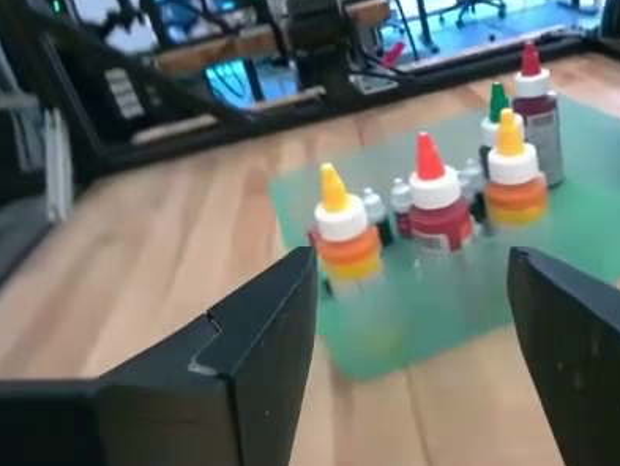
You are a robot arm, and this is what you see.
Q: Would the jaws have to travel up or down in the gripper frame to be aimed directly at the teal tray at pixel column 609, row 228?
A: down
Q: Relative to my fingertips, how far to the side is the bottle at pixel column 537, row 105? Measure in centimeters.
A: right 11.6
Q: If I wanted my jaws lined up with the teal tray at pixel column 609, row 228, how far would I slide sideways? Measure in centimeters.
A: right 12.3
